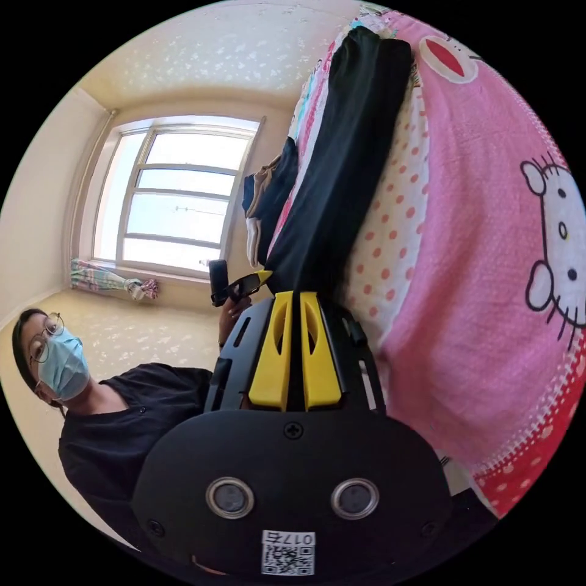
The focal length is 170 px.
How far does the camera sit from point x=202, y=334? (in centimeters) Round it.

134cm

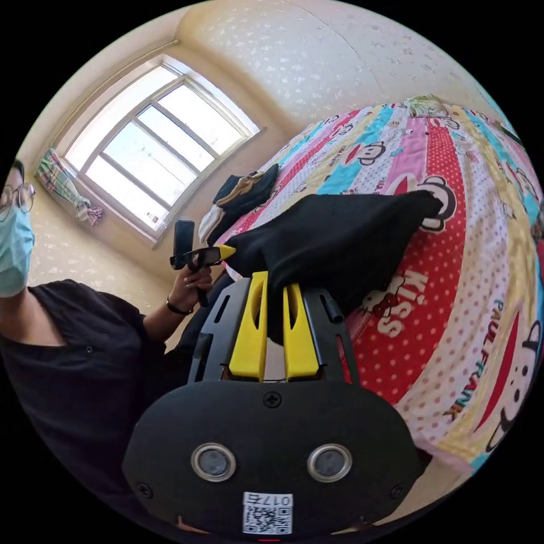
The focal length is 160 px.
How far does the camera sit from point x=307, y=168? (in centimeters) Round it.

65cm

